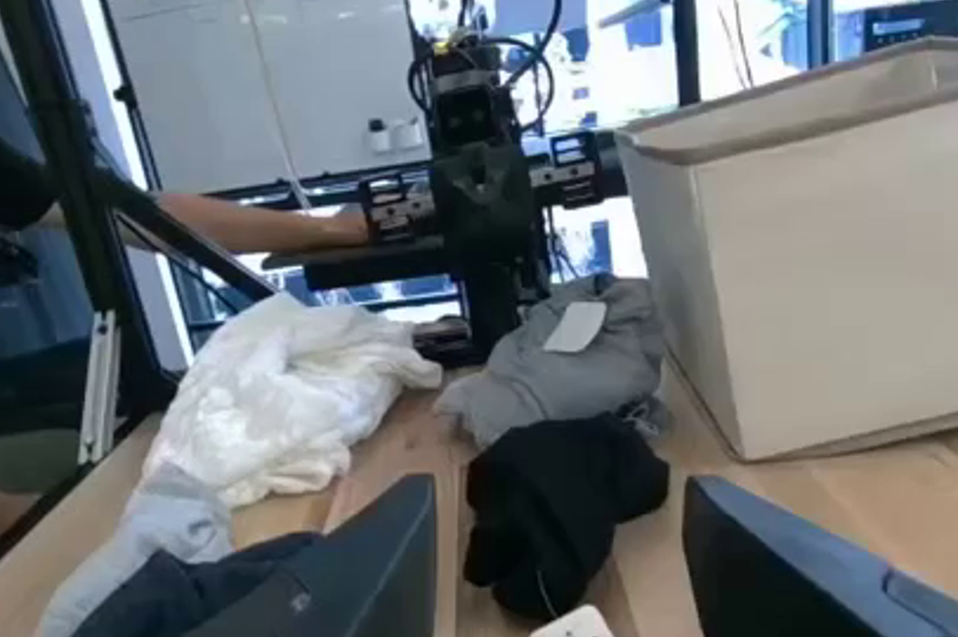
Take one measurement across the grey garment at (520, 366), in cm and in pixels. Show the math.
Actual size ≈ 16.9 cm
Endpoints: (446, 388), (659, 327)
Size in pixels = √((659 − 446)² + (388 − 327)²) = 222 px
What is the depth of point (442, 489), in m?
0.521
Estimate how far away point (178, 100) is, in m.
3.033
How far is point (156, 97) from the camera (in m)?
3.027
